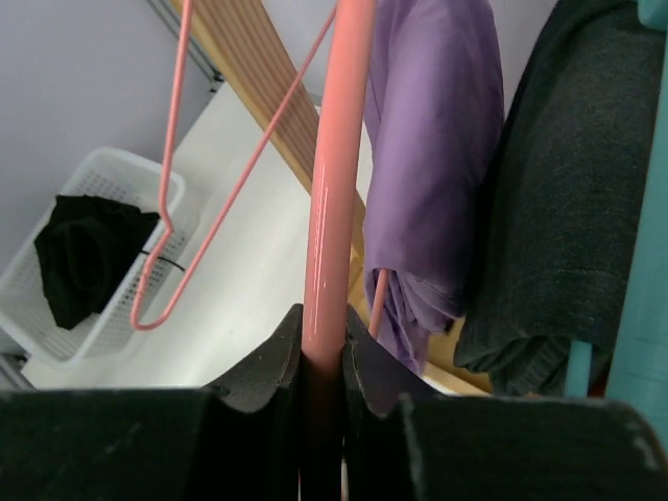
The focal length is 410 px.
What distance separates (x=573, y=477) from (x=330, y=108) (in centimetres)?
9.8

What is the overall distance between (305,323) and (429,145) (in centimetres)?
14.3

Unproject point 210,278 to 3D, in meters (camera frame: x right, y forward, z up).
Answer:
(-0.210, 0.696, -0.041)

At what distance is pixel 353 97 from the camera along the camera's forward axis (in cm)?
11.0

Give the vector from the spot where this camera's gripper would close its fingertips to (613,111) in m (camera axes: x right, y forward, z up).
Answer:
(0.121, 0.020, 0.080)

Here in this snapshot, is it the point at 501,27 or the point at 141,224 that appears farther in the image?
the point at 141,224

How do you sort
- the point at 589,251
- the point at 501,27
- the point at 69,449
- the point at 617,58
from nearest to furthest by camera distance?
the point at 69,449, the point at 589,251, the point at 617,58, the point at 501,27

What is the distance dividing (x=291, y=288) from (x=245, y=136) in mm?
338

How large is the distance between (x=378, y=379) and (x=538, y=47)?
220 mm

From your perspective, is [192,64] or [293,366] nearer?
[293,366]

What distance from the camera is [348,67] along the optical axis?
110 millimetres

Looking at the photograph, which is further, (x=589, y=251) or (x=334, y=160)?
(x=589, y=251)

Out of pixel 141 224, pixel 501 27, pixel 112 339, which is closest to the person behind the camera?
pixel 501 27

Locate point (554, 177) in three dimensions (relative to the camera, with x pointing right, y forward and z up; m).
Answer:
(0.094, 0.174, 0.033)

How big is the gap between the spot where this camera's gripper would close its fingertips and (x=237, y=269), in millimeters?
557

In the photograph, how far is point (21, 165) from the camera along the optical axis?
27.41 inches

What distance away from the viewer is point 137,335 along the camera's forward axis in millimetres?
700

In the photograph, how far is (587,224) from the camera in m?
0.16

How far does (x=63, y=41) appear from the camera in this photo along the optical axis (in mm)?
674

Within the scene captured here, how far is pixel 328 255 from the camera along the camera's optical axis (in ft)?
0.33

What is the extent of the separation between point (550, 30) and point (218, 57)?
0.625ft

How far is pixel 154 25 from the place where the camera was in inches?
30.84

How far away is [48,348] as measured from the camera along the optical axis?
0.64 m

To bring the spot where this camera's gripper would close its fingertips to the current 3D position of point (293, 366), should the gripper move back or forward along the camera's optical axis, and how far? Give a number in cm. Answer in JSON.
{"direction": "back", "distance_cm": 6.1}

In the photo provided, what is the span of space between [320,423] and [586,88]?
18.4 cm

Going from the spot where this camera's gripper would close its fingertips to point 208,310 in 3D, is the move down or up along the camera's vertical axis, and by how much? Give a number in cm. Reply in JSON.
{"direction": "down", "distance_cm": 7.3}

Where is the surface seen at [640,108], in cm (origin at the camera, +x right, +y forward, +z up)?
(12.5, 16.5, 6.0)
